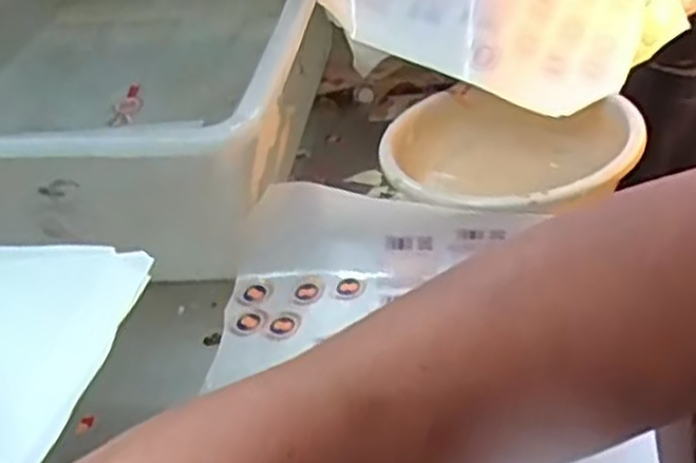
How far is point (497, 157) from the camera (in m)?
0.606
